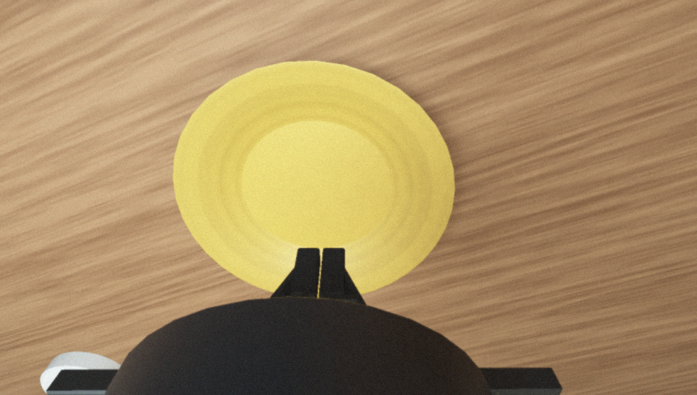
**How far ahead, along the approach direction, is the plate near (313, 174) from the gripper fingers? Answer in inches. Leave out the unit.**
5.6

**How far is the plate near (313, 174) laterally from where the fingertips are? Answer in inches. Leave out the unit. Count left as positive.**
+0.7

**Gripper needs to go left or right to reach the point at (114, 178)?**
left

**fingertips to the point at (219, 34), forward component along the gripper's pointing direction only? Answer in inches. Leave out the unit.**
5.7

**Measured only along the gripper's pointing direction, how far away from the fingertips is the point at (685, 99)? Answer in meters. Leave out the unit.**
0.146

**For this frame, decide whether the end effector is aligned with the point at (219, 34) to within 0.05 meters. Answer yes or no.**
no

